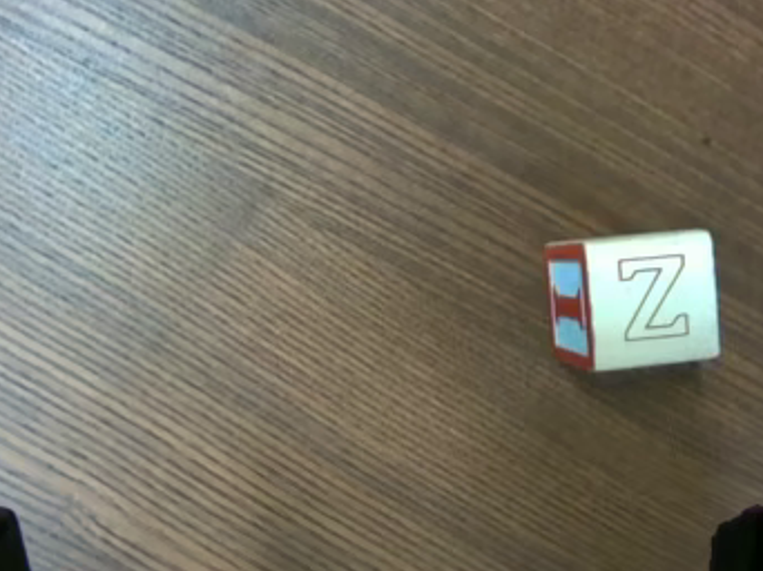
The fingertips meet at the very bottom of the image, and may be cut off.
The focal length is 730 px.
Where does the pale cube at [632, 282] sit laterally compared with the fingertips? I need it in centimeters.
right 5.6
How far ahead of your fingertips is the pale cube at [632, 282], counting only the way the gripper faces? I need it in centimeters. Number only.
7.7
